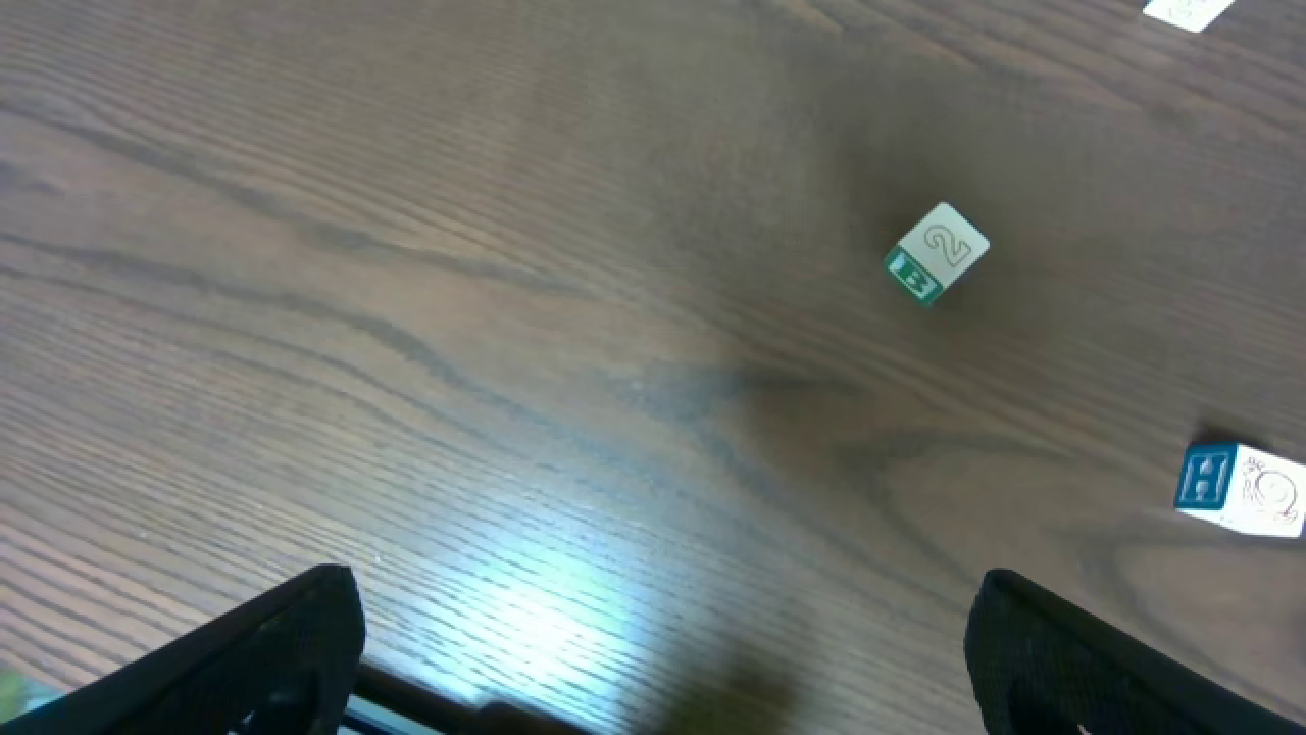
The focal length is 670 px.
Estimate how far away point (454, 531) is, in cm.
31.6
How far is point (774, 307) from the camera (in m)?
0.326
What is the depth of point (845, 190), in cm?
33.5
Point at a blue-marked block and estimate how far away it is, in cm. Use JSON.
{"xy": [1239, 486], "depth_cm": 26.9}
